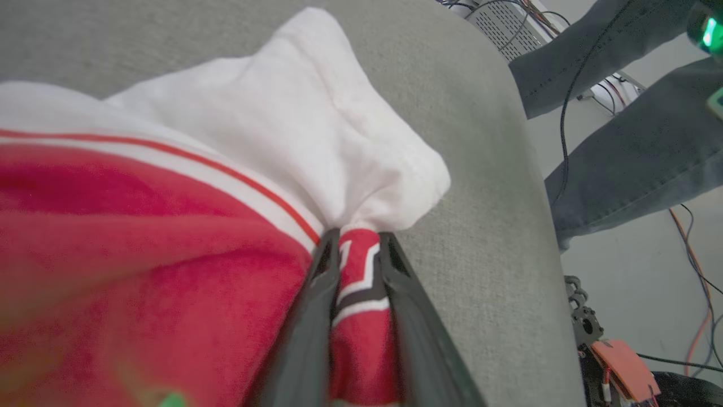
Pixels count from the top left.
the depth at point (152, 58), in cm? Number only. 11.3
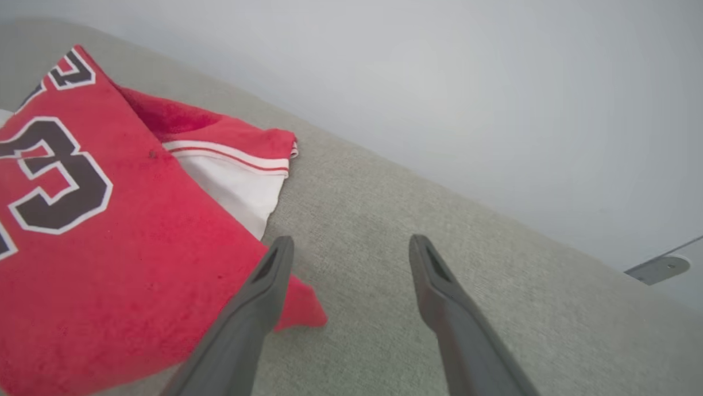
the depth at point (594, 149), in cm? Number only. 31.7
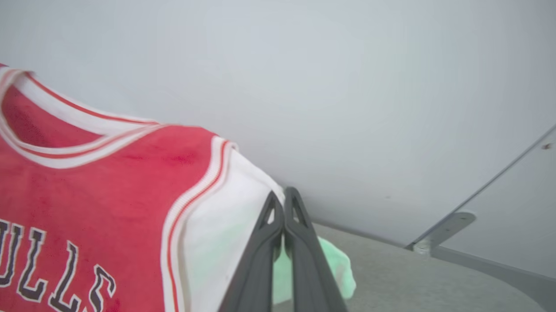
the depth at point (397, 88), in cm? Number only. 23.8
